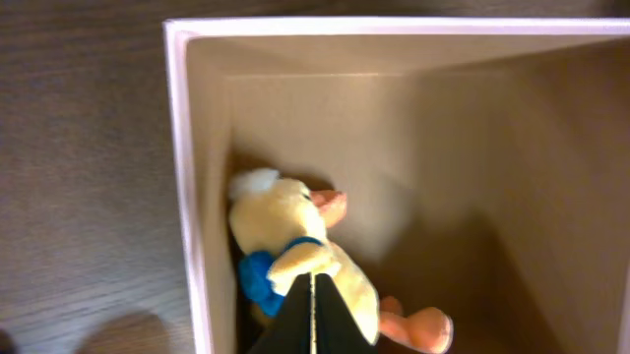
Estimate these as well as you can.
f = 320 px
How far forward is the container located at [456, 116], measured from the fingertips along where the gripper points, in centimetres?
About 14.2 cm along the axis.
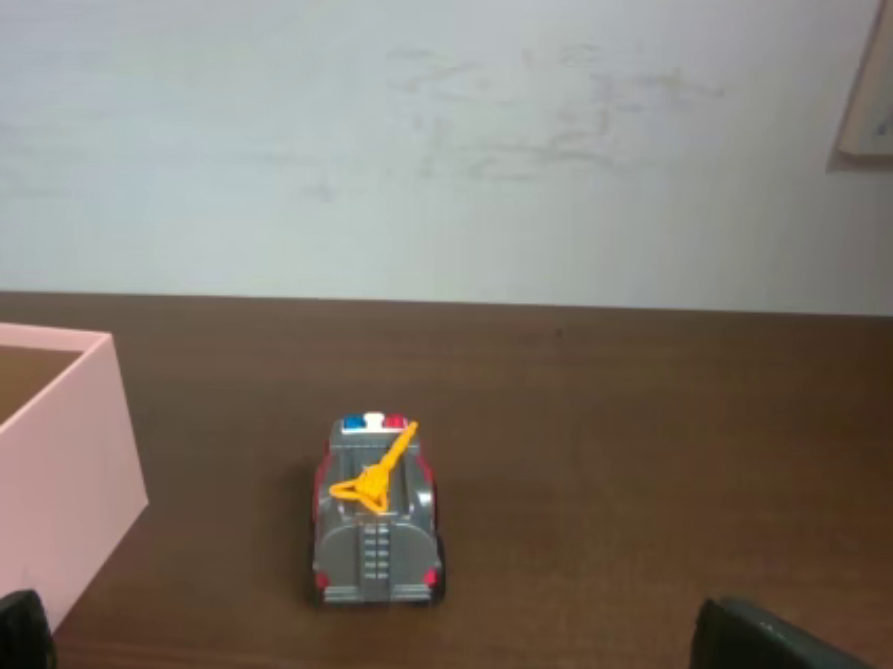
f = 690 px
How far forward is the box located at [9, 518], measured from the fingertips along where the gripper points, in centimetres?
About 14.1 cm along the axis.
